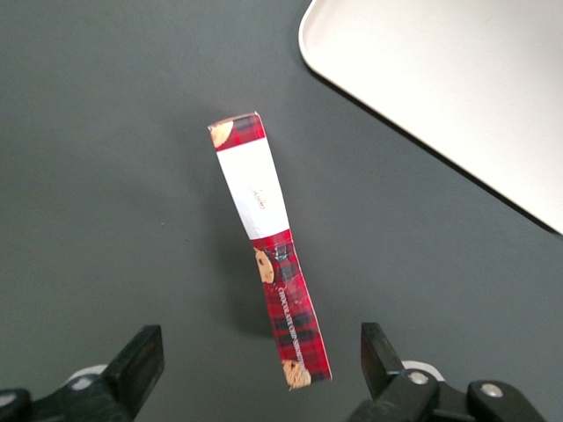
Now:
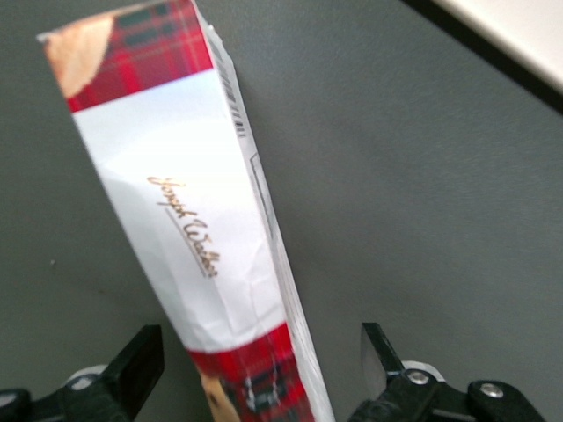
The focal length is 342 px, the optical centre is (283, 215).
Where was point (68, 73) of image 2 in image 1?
[217, 139]
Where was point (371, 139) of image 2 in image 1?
[328, 158]
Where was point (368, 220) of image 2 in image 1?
[328, 199]
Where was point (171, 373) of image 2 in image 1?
[224, 286]
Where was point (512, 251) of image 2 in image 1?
[402, 214]
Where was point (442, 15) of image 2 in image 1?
[358, 101]
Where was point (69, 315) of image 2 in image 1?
[171, 253]
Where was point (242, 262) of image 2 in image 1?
[273, 204]
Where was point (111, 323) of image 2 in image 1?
[193, 257]
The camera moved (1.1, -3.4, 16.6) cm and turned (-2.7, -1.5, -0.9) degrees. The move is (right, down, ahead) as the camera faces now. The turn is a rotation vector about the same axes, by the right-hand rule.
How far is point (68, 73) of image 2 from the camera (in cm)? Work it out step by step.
Match in image 1: (217, 139)
Lens distortion: small
With the camera's turn undone = (217, 139) rotated by (2.7, 1.5, 0.9) degrees = (227, 121)
Parallax in x = 227 - 68 = 159 px
Pixels from centre = 227 - 283 = -56 px
Depth = (focal length * move right - pixels from centre * move ahead) / parallax = (342 * 1.1 - (-56) * 16.6) / 159 = (376.2 - (-929.6)) / 159 = 1305.8 / 159 = 8.2 cm
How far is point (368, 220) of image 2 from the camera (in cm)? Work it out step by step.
Match in image 1: (328, 199)
Lens distortion: small
With the camera's turn undone = (328, 199) rotated by (2.7, 1.5, 0.9) degrees = (338, 183)
Parallax in y = 183 - 220 = -37 px
Pixels from centre = 183 - 215 = -32 px
Depth = (focal length * move down - pixels from centre * move ahead) / parallax = (342 * (-3.4) - (-32) * 16.6) / (-37) = (-1162.8 - (-531.2)) / (-37) = -631.6 / (-37) = 17.1 cm
